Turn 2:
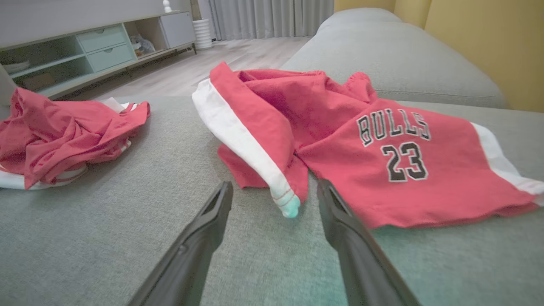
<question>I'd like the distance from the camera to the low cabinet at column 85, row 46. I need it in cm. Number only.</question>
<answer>156</answer>
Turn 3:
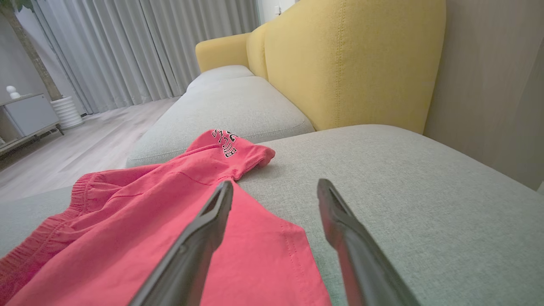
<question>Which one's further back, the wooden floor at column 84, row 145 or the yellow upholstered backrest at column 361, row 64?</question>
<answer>wooden floor</answer>
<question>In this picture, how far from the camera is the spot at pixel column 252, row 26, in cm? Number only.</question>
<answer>305</answer>
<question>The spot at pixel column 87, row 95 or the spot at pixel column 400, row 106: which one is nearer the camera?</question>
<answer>spot at pixel column 400, row 106</answer>
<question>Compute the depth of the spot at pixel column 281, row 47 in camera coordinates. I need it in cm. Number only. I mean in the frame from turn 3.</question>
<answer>93</answer>
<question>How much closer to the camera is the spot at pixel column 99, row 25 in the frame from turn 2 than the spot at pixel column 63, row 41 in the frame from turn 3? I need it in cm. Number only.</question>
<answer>106</answer>
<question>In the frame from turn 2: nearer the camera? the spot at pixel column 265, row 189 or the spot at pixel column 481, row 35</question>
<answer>spot at pixel column 265, row 189</answer>
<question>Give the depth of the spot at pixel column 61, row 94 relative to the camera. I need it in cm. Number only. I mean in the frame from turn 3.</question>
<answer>263</answer>
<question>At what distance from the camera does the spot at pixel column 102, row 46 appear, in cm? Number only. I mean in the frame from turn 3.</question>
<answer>278</answer>
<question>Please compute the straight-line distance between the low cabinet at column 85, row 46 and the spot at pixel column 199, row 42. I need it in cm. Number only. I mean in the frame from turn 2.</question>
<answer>155</answer>
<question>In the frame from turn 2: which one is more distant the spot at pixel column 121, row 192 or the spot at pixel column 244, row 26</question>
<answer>spot at pixel column 244, row 26</answer>
